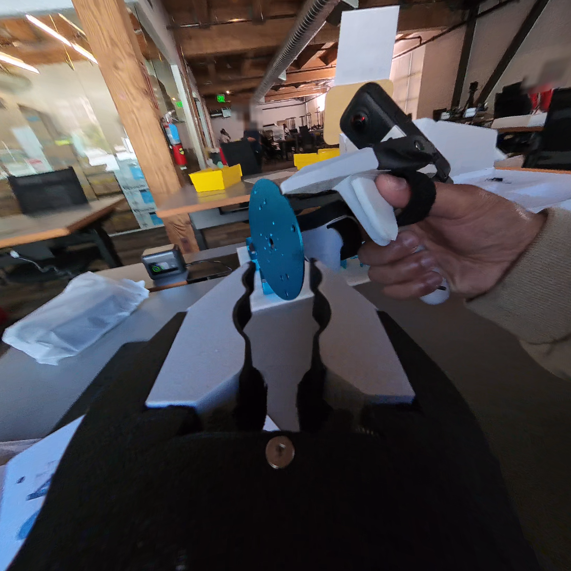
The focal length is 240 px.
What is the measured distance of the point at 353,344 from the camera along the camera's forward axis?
0.261 ft

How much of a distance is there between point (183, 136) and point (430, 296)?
15.664 feet

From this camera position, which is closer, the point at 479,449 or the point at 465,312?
the point at 479,449

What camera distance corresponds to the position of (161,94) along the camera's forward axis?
3190 millimetres

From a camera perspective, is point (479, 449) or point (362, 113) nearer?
point (479, 449)

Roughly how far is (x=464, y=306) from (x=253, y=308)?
0.31 metres

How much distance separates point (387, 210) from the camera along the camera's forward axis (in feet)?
0.50

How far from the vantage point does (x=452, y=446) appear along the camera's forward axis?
2.15 inches

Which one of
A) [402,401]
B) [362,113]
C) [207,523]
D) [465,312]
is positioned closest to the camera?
[207,523]

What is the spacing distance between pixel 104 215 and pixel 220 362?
1.86 m

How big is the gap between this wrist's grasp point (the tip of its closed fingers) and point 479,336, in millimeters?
280

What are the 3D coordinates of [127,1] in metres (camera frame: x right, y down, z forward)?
(-1.719, -3.089, 2.610)

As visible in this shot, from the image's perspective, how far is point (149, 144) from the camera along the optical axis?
2.07m

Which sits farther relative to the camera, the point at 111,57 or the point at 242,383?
the point at 111,57

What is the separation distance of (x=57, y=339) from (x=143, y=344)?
0.11 m

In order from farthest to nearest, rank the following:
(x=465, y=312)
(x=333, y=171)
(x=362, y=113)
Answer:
1. (x=465, y=312)
2. (x=362, y=113)
3. (x=333, y=171)

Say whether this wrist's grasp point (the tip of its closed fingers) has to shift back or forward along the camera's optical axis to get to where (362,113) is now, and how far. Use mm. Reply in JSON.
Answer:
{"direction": "forward", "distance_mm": 67}

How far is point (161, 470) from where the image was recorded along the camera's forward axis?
0.154 feet

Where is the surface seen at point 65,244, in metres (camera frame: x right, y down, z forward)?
(-1.186, -0.222, 1.290)

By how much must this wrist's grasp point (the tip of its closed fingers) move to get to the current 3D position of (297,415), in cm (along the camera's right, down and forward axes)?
(1.2, 14.4, 8.6)

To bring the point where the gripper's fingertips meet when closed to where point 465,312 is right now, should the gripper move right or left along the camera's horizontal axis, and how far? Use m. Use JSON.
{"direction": "right", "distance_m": 0.245}

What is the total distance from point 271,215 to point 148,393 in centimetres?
11.4

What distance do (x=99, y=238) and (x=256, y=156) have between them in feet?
5.03

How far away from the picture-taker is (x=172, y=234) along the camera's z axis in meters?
2.48

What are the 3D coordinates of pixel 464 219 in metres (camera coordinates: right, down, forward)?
(0.127, -0.047, 0.170)

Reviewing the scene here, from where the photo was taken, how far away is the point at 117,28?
1.74 metres

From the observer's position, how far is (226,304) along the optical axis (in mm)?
97
